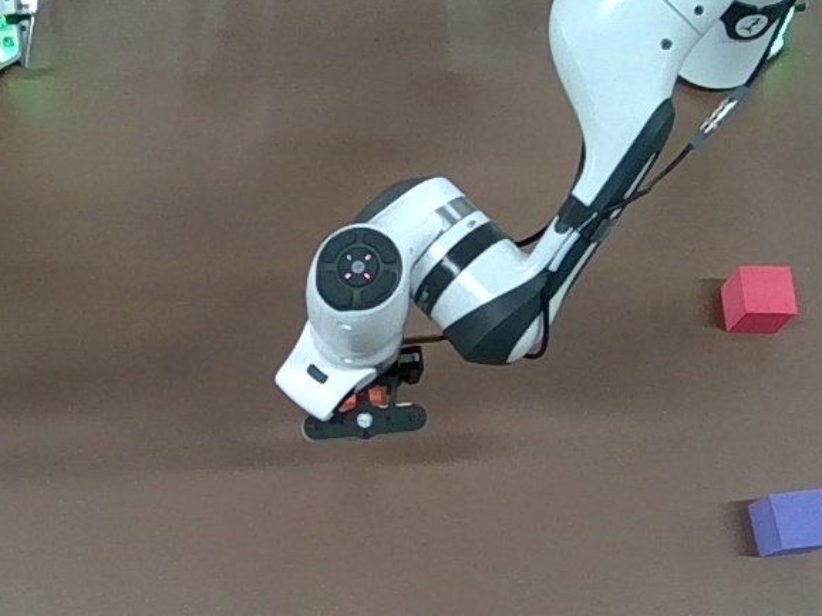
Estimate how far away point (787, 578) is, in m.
1.044
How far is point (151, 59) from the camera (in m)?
1.314
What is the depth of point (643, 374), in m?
1.133
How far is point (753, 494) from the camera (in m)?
1.082
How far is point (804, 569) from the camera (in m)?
1.046
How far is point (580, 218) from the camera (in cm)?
73.0
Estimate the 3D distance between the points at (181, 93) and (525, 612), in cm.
81.6
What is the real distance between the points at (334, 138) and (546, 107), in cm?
29.5
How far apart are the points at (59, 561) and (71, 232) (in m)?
0.427
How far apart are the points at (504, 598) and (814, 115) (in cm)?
78.4
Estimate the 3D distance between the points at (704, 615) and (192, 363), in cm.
65.7
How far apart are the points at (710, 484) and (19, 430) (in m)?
0.818
